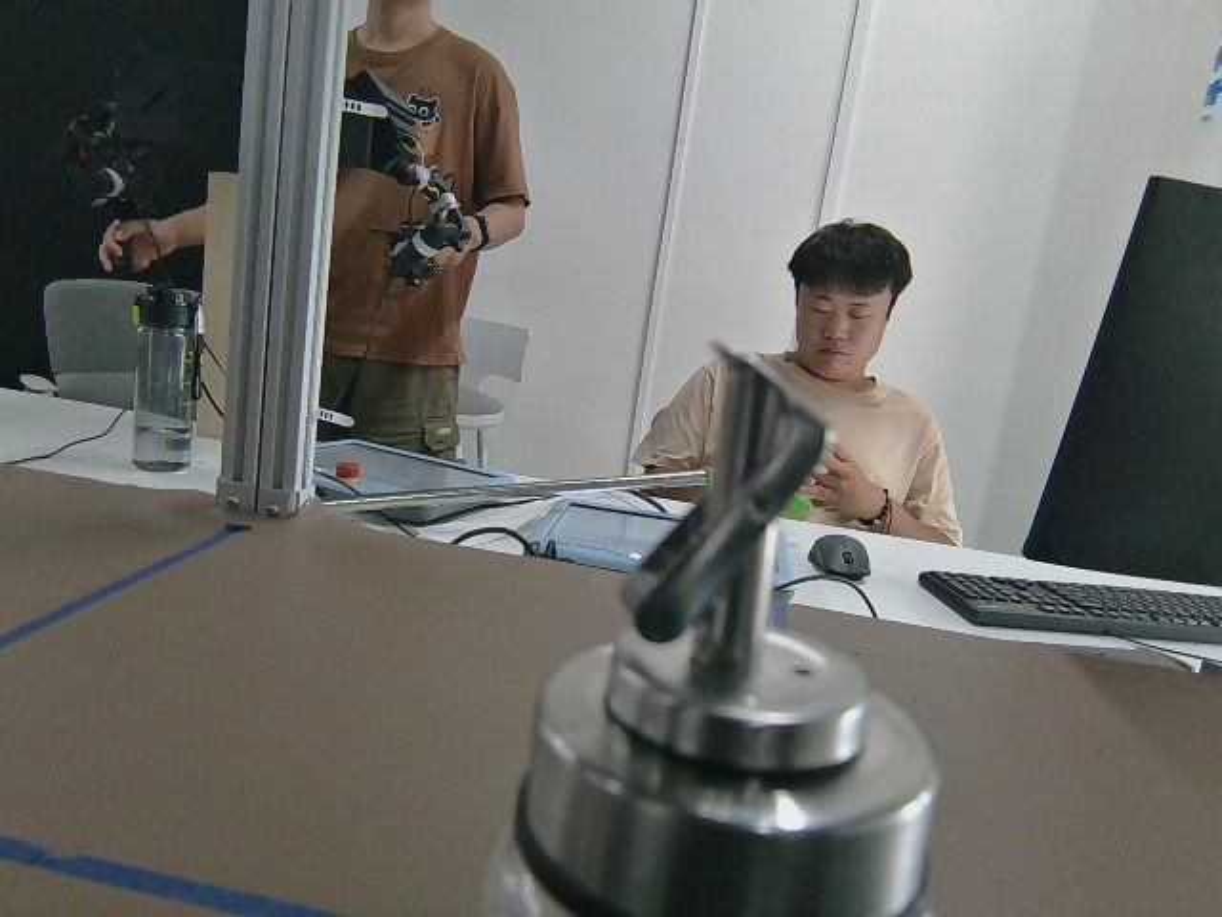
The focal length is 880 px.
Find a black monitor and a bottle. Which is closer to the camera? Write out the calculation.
Black monitor: at (1131, 505), depth ≈ 73.3 cm
Bottle: at (167, 354), depth ≈ 111.8 cm
Compare the depths: 73.3 < 111.8
Closer to the camera: black monitor
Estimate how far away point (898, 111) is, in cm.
237.0
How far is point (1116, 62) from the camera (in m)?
2.282
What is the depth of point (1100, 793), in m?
0.445
